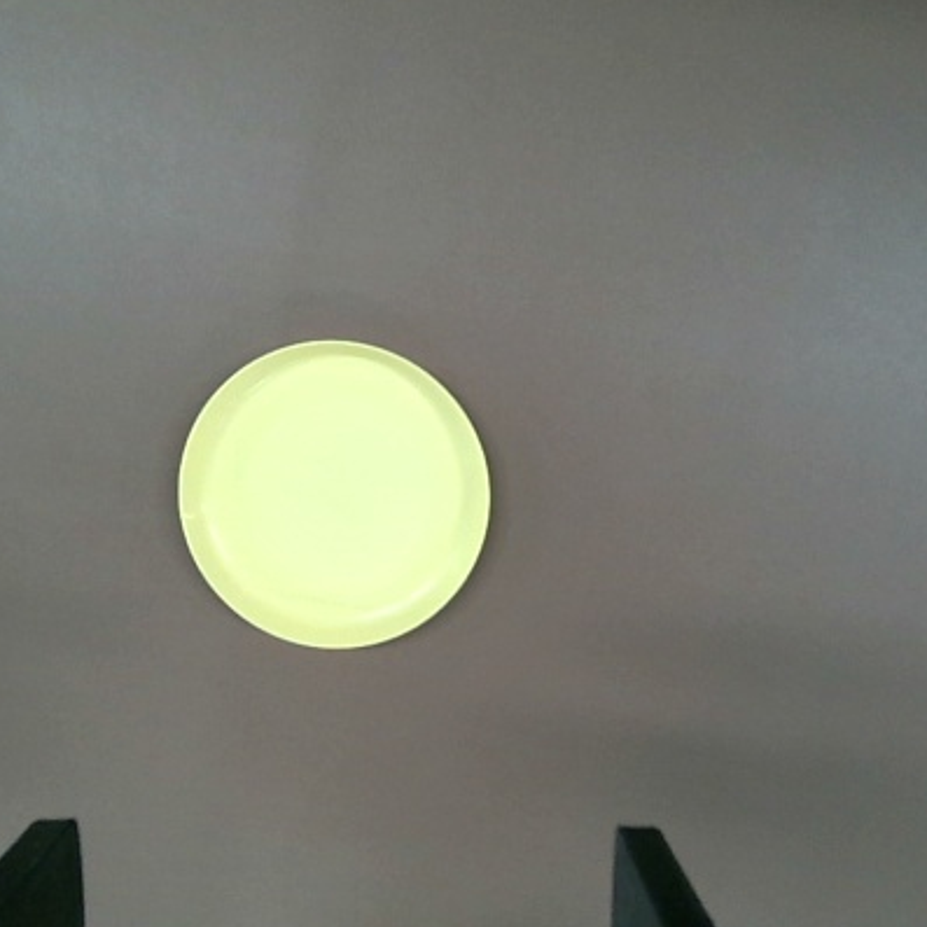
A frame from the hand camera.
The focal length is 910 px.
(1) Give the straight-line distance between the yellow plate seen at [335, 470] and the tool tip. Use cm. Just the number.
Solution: 39.6
